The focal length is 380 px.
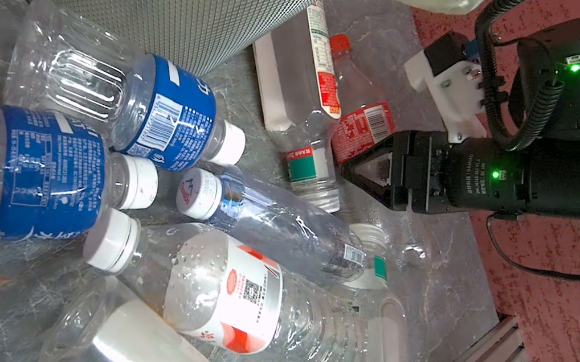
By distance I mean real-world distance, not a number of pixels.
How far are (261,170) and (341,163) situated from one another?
0.104 meters

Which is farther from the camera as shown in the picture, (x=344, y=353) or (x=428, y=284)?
(x=428, y=284)

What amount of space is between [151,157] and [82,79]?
63mm

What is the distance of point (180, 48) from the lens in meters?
0.246

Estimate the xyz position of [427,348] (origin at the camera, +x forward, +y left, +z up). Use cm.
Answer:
(51.6, -15.4, -18.8)

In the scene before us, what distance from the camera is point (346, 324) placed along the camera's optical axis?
0.303 meters

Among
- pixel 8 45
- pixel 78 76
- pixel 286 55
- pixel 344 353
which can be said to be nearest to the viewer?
pixel 78 76

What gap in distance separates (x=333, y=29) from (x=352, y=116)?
16.6cm

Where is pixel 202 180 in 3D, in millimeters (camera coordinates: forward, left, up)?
(251, 59, 0)

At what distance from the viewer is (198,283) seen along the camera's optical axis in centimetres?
21.1

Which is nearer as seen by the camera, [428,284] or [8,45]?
[8,45]

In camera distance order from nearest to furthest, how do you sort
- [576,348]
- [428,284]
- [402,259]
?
1. [402,259]
2. [428,284]
3. [576,348]

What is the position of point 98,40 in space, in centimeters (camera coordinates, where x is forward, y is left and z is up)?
(19.4, 10.5, 7.4)

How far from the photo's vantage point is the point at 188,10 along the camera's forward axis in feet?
0.703

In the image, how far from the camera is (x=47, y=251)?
0.199 metres

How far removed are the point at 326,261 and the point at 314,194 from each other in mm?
63

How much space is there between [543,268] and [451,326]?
0.246 m

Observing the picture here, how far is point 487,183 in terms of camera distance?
35.0 centimetres

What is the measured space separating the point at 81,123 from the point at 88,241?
0.204ft

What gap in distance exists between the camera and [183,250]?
21.3 centimetres

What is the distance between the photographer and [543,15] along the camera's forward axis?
2.382 feet

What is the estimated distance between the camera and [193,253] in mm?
215

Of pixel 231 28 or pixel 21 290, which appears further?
pixel 231 28
